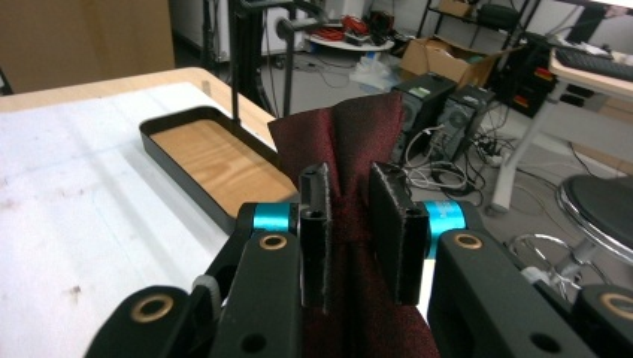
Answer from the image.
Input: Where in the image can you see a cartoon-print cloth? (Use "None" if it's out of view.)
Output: None
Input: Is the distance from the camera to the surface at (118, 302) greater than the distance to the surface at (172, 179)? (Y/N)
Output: N
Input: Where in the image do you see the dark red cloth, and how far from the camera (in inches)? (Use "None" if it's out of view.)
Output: (351, 142), 5 in
